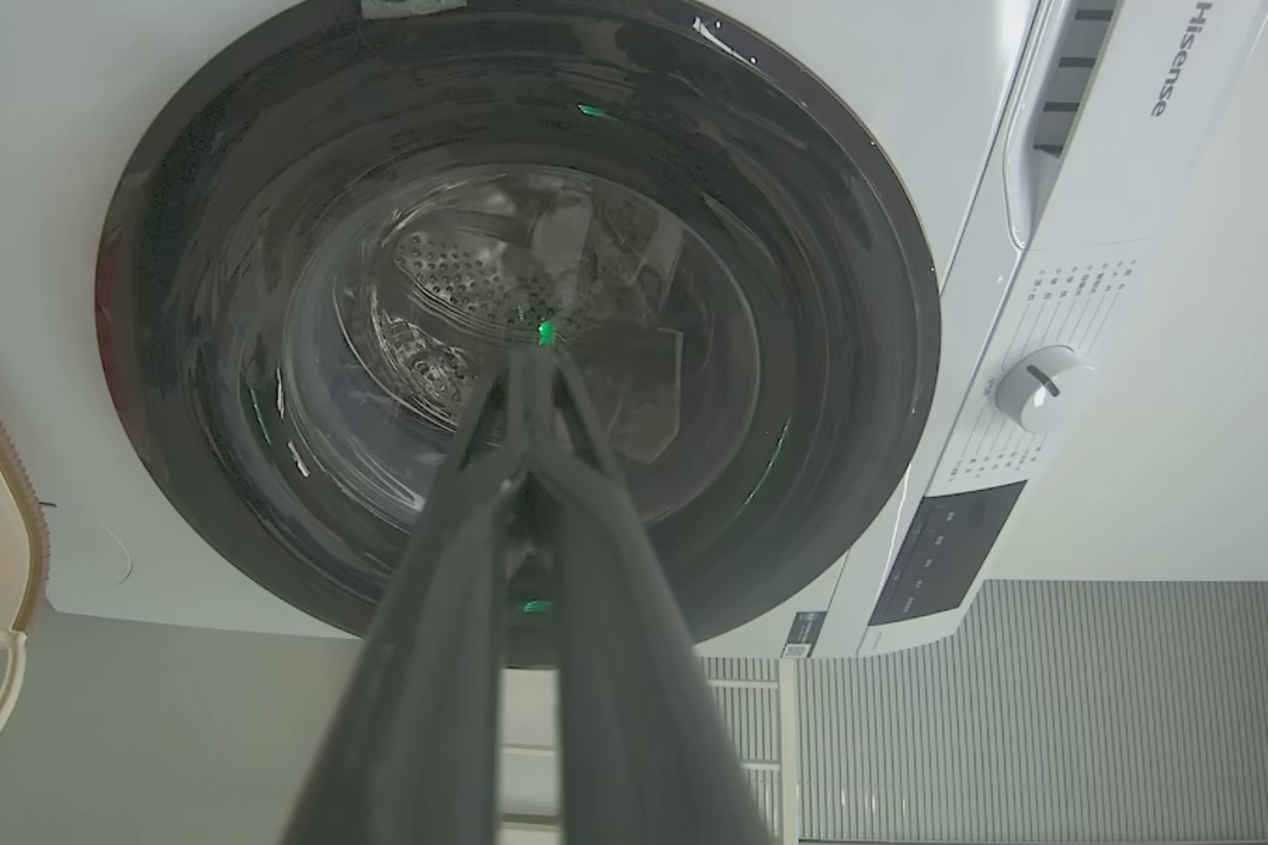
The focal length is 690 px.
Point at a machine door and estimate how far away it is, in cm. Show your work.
Position in the image: (209, 263)
Opposite edges: (97, 294), (937, 301)
Span in the image = √((937 − 97)² + (301 − 294)²) = 840 px
True span ≈ 47.9 cm
Distance from the camera = focal length × true span / span in the image = 690 × 47.9 / 840 = 39.3 cm
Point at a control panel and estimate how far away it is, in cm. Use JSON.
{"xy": [1029, 316], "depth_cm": 43.3}
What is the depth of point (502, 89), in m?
0.33
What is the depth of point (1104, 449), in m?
0.71
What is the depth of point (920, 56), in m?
0.34
